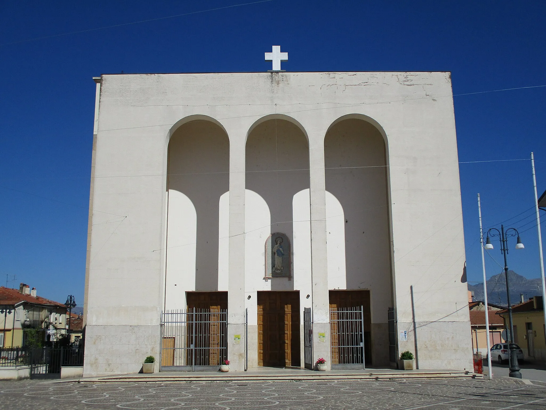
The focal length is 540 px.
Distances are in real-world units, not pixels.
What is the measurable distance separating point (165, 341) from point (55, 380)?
4061mm

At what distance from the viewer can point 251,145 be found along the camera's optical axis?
23141 millimetres

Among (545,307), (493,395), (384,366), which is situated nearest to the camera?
(493,395)

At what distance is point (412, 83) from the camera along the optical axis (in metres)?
21.3

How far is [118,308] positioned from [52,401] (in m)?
5.96

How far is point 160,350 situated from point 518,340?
27590 mm

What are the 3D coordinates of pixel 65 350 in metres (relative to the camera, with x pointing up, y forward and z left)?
(-5.88, 21.77, 8.44)

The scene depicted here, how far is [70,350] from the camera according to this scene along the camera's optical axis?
21500mm

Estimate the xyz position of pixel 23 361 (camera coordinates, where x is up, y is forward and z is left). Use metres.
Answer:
(-6.33, 21.66, 10.10)

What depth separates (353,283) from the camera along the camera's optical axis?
21797mm

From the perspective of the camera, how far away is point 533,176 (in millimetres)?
18781

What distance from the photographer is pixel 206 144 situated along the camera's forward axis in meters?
23.2

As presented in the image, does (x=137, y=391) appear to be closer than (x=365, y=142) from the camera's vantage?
Yes

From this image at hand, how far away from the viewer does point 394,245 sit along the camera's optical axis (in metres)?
19.9

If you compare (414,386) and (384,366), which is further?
(384,366)

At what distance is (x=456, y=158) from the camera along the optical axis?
811 inches

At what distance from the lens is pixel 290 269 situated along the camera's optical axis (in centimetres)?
2191

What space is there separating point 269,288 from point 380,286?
451cm

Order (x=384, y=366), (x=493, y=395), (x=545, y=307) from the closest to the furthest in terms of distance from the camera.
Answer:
1. (x=493, y=395)
2. (x=545, y=307)
3. (x=384, y=366)

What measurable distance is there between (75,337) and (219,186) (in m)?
15.1

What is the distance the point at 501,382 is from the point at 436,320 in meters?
2.92

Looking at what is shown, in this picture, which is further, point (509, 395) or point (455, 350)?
point (455, 350)

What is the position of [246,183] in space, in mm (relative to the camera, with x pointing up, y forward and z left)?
(913, 22797, 1128)
